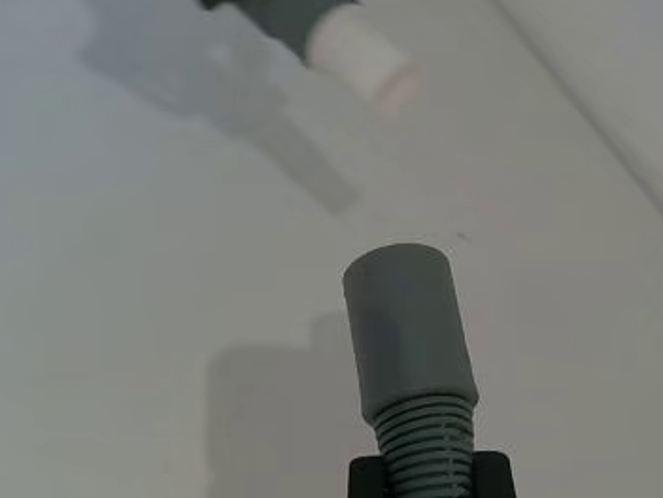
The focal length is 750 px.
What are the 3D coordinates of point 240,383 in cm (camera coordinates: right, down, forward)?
(-3.6, 5.4, 29.7)

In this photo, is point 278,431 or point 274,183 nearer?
point 278,431

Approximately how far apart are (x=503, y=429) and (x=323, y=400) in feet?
0.264

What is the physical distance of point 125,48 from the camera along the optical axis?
370 millimetres

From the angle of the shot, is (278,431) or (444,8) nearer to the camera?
(278,431)

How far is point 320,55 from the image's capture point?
8.99 inches

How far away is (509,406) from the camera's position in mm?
320

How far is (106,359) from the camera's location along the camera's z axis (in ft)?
0.951

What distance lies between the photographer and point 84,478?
0.868ft

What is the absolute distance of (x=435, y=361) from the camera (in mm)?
164

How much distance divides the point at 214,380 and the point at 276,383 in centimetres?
2.5

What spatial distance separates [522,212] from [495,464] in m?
0.246

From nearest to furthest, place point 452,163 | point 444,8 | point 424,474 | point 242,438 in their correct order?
point 424,474, point 242,438, point 452,163, point 444,8

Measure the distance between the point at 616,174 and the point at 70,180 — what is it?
0.287 meters

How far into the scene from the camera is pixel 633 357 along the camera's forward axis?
13.88 inches

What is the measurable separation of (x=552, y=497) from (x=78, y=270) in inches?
8.57

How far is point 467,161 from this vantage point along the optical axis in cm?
39.1

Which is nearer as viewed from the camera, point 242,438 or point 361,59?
point 361,59

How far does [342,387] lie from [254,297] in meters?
0.054

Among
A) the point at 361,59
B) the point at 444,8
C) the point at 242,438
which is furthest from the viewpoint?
the point at 444,8

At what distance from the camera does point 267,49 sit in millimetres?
395

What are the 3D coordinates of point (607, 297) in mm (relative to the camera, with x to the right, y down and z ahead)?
(141, 24, 368)

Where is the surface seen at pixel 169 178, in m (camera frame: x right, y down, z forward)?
(-0.071, -0.030, 0.339)
